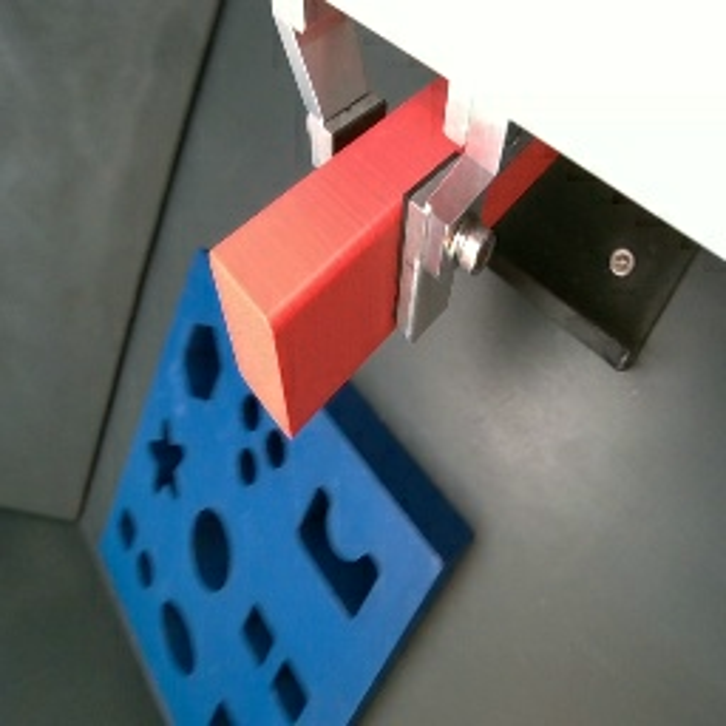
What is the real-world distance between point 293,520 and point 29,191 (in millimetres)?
334

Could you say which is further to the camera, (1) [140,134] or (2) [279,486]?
(1) [140,134]

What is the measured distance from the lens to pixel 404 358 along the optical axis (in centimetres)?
27.9

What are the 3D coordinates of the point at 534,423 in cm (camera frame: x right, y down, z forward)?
(9.6, 2.3, 23.6)

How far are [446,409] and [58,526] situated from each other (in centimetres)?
46.2

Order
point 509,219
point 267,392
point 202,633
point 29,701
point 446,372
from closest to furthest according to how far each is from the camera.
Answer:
point 267,392
point 509,219
point 446,372
point 202,633
point 29,701

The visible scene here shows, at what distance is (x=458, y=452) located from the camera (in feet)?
0.850

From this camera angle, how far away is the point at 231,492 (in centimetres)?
29.2

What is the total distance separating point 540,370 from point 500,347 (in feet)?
0.075

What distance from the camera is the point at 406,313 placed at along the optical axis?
134 mm

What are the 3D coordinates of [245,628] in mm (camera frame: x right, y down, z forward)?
(-71, 128, 287)

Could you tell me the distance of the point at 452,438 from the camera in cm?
26.1

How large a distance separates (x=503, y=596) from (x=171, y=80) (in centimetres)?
39.2

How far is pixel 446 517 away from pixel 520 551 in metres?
0.041

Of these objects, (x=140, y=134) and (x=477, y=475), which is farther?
(x=140, y=134)

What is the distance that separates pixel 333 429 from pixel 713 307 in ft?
0.605

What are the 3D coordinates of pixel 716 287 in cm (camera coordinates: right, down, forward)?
(16.0, -2.6, 19.4)

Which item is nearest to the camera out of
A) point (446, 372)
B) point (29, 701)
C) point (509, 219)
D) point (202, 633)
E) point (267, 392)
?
point (267, 392)

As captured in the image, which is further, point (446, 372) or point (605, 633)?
point (446, 372)

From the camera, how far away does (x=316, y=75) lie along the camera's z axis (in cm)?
12.1

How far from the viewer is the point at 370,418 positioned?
0.279m

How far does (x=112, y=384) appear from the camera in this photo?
0.457 metres

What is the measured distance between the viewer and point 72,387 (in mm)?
449
